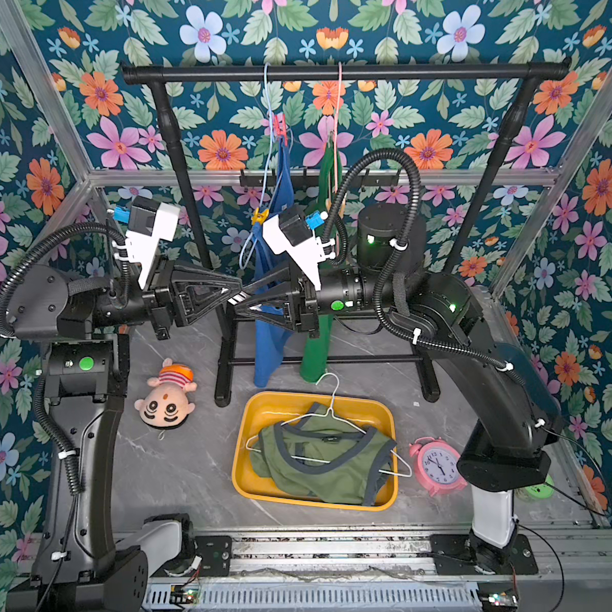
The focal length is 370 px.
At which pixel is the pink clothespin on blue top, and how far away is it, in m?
(280, 120), 0.854 m
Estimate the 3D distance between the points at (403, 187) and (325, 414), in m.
0.629
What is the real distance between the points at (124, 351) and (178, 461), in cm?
53.0
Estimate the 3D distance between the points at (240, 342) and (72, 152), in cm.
62.5
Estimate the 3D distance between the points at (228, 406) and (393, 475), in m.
0.437
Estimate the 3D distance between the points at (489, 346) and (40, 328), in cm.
46.8
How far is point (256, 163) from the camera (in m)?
0.937
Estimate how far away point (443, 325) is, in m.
0.395
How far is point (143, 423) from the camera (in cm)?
89.1
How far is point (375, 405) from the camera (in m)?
0.897
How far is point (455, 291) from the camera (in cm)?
41.6
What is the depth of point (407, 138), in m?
0.891
